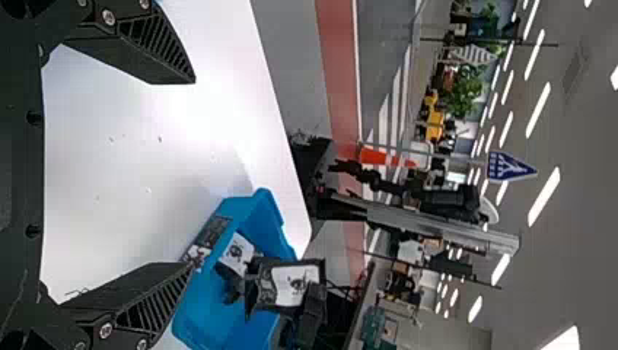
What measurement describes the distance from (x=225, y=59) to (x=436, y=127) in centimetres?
916.5

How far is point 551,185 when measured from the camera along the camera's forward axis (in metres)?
4.783

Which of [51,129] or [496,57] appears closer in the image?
[51,129]

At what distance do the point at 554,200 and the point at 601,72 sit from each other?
1.809 m

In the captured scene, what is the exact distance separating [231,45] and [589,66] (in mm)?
5813

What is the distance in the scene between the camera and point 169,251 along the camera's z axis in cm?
43.6

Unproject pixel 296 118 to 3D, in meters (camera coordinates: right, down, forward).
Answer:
(-0.097, -0.418, 2.401)

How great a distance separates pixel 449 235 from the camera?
1.855 m

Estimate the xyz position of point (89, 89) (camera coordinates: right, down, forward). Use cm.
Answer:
(-21.1, -8.1, 30.1)

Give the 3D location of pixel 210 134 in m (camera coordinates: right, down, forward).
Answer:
(-0.146, -0.058, 0.466)

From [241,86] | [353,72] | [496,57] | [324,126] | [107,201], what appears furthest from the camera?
[496,57]

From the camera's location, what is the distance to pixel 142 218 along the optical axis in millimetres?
385

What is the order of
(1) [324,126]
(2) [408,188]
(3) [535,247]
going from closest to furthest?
(2) [408,188] → (1) [324,126] → (3) [535,247]

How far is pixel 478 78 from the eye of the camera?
10.426 m

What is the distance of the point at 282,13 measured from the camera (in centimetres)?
196.9

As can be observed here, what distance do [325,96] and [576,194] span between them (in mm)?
3607

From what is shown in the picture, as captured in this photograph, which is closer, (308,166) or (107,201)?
(107,201)

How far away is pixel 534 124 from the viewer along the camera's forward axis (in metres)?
6.296

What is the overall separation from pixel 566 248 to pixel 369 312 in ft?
10.149

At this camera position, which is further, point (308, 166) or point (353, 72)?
point (353, 72)

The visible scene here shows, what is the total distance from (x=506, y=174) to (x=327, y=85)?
2161 millimetres

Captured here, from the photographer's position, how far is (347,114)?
355.4 centimetres

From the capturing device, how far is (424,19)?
714.4cm
